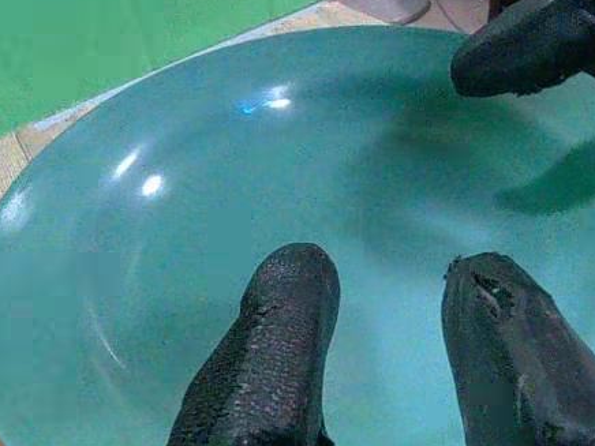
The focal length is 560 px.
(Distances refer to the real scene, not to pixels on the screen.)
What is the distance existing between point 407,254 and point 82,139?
133 millimetres

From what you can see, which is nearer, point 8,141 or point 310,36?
point 310,36

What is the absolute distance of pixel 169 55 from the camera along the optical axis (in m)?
0.341

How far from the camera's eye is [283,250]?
0.302ft

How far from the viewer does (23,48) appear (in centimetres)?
29.1

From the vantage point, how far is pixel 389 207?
0.210 meters

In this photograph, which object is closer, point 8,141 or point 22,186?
point 22,186

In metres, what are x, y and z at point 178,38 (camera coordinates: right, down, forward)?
(-0.070, -0.109, 0.338)

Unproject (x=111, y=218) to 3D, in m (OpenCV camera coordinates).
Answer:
(-0.069, -0.001, 0.213)

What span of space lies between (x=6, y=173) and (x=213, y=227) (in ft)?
0.447

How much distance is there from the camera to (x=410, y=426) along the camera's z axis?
0.137 meters

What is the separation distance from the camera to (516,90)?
0.180 meters

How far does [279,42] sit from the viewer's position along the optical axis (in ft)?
0.827

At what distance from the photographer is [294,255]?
0.089m

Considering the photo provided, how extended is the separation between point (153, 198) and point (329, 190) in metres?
0.069

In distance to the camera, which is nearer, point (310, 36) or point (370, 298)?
point (370, 298)

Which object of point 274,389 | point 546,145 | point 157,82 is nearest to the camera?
point 274,389

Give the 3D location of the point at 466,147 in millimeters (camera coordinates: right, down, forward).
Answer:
(67, -30, 217)

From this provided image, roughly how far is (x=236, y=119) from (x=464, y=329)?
0.596 ft

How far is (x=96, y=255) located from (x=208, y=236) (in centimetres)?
3.9

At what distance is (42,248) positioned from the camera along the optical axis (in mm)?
192

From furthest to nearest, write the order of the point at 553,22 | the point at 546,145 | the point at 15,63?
the point at 15,63 → the point at 546,145 → the point at 553,22

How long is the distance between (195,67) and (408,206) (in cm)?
11.4
